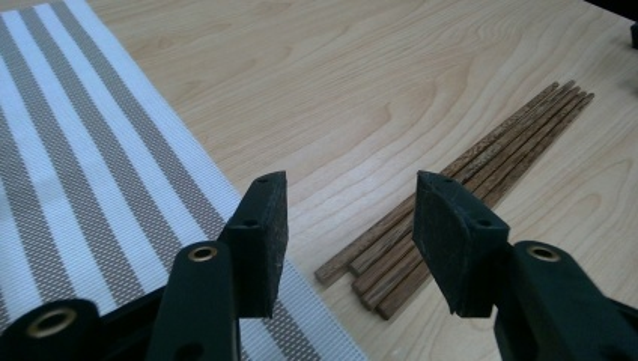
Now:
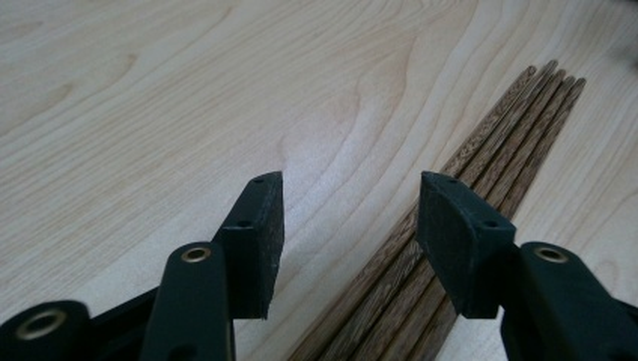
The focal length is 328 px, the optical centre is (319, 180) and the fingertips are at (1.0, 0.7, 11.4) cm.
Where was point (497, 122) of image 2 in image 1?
[523, 116]
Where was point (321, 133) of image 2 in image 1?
[402, 117]
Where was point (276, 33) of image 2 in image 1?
[379, 45]
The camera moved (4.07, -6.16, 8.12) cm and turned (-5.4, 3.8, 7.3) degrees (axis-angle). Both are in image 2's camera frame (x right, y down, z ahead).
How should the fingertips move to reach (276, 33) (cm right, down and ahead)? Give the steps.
Match in image 1: (379, 45)
Lens distortion: small
Without the rotation = (379, 45) rotated by (5.4, -3.8, -7.3) degrees = (339, 3)
Parallax in x = 339 - 276 = 63 px
Pixels from centre = 339 - 319 = 20 px
Depth = (focal length · move right - pixels from centre · move ahead) / parallax = (328 · 4.07 - 20 · 8.12) / 63 = (1334.96 - 162.4) / 63 = 1172.56 / 63 = 18.6 cm
Right of the camera = (x - centre x) · depth / focal length = (276 - 319) · 18.6 / 328 = -2.4 cm
Down from the camera = (y - centre y) · depth / focal length = (33 - 180) · 18.6 / 328 = -8.3 cm
Offset = (right, down, depth) - fingertips = (-2.4, -8.3, 18.6) - (1.0, 0.7, 11.4) = (-3.4, -9.0, 7.2) cm
Would closing now pinch that exact spot? no
